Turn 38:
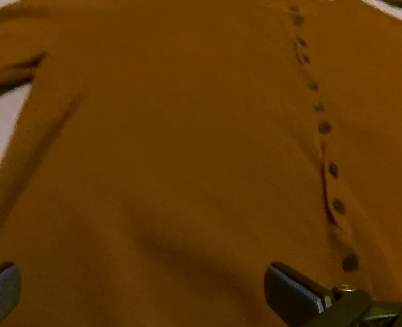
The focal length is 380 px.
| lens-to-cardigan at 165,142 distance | 27 centimeters. |
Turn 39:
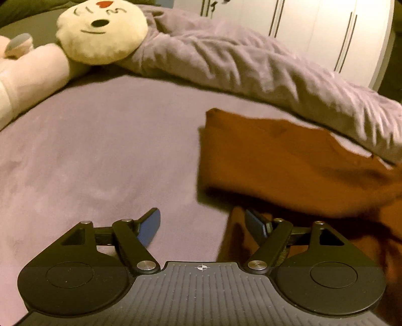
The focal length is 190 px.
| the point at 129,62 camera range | 43 centimeters. |
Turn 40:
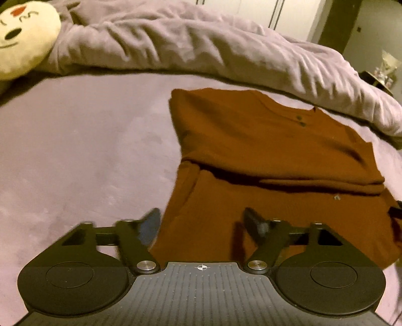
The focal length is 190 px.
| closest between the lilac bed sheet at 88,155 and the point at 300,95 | The lilac bed sheet at 88,155. |
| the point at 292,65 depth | 39 centimeters. |
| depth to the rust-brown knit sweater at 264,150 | 26 centimeters. |
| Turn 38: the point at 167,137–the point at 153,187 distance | 5 centimeters. |
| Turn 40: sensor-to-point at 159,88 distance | 34 centimeters. |
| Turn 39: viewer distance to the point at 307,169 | 22 centimeters. |
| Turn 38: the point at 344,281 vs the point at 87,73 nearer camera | The point at 344,281. |
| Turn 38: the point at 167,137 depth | 27 centimeters. |
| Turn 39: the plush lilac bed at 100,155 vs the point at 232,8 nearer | The plush lilac bed at 100,155. |
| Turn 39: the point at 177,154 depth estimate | 25 centimeters. |
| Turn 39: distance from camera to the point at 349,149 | 35 centimeters. |
